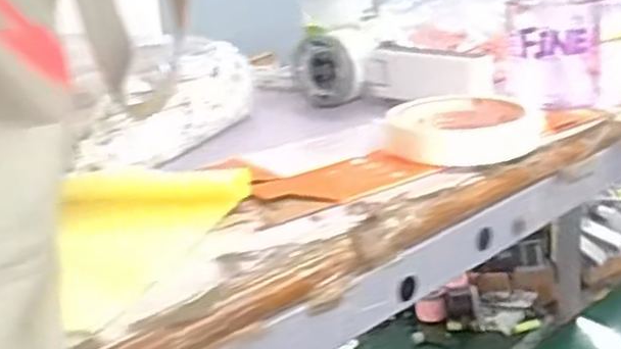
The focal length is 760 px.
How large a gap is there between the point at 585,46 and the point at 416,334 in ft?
2.852

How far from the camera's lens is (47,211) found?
247 mm

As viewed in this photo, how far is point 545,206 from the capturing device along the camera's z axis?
45.9 cm

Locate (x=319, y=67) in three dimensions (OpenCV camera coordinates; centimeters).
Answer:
(0.8, -8.6, 61.1)

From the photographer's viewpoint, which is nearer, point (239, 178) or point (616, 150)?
point (239, 178)

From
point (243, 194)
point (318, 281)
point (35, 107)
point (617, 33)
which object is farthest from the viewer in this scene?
point (617, 33)

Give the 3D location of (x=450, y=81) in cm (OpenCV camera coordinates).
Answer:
(10.6, -7.1, 56.2)

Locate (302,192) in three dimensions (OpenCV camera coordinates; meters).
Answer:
(-0.003, 0.010, 0.418)

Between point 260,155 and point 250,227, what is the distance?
10.0 cm

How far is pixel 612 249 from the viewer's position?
1.381 m

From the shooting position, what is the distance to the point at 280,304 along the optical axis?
330 millimetres

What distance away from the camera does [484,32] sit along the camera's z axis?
0.663 metres

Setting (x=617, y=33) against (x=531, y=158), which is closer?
(x=531, y=158)

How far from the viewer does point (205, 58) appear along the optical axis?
0.523 m

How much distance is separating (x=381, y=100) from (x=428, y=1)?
0.171 metres

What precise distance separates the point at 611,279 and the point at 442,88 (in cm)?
102.4

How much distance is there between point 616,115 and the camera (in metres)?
0.507

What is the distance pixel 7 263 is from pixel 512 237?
0.288 m

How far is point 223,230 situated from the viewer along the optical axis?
1.254ft

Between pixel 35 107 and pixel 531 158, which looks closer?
pixel 35 107

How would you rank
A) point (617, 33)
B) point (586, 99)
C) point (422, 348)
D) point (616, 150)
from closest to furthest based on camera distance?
1. point (616, 150)
2. point (586, 99)
3. point (617, 33)
4. point (422, 348)

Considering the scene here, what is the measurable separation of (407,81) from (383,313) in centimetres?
25.6

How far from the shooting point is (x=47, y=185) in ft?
0.815
